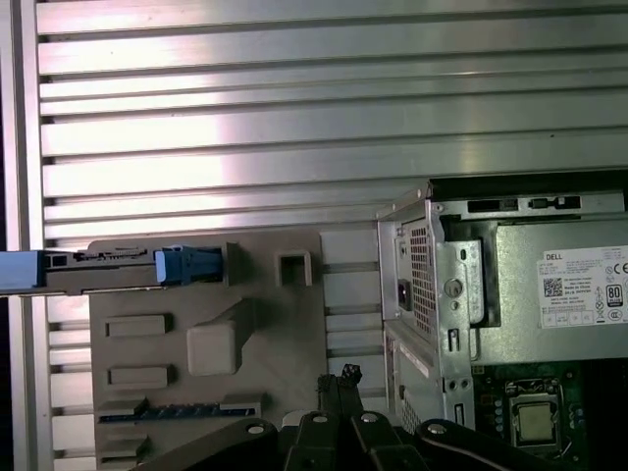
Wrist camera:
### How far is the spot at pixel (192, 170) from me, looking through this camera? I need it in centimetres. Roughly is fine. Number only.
37

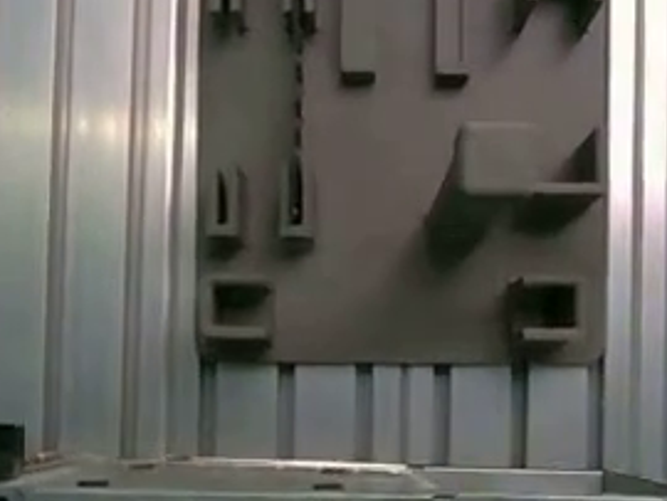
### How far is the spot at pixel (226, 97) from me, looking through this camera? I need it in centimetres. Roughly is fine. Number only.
51

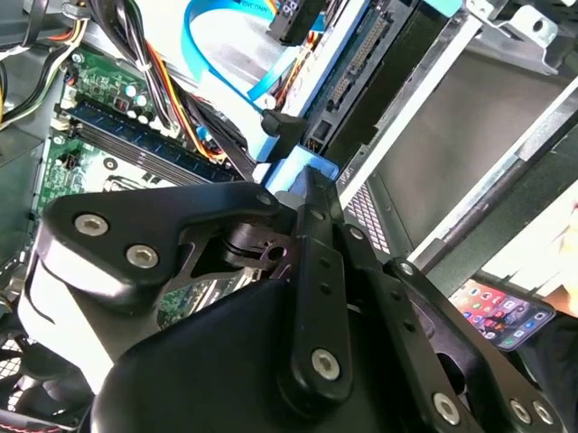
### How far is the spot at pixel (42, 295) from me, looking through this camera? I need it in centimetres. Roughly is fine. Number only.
7

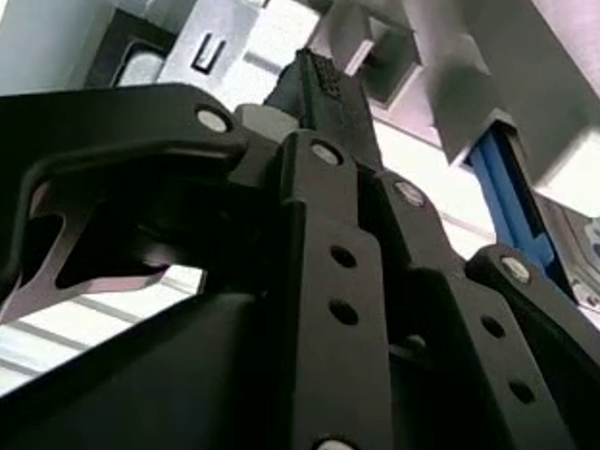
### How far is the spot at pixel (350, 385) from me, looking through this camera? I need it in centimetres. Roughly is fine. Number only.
8

